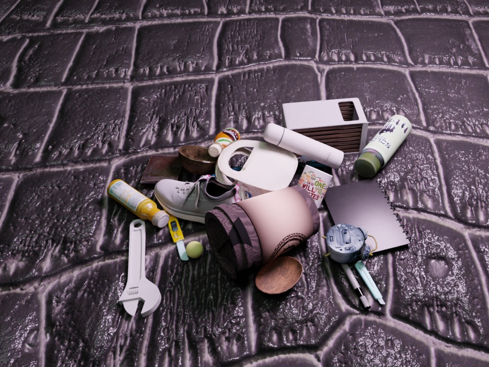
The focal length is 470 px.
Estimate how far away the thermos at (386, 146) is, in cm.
134.2
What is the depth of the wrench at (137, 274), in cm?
108.8
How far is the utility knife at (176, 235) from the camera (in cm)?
116.2
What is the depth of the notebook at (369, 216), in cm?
120.0
